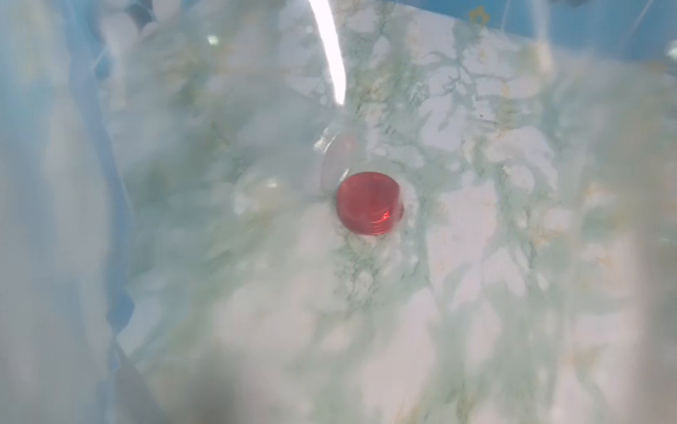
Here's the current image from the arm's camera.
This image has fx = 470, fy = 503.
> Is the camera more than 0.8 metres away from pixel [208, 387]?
no
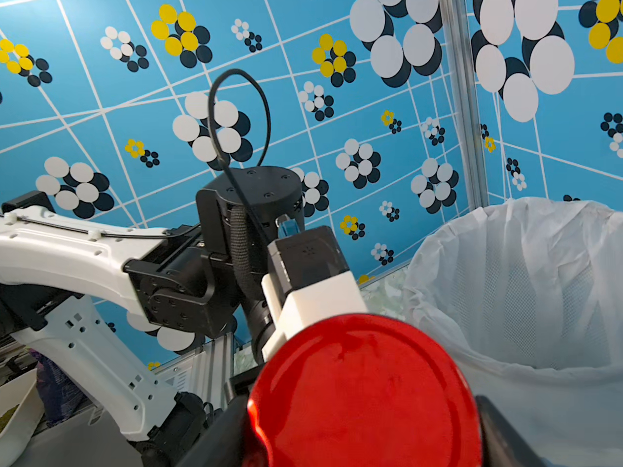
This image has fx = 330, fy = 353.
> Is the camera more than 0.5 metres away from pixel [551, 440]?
no
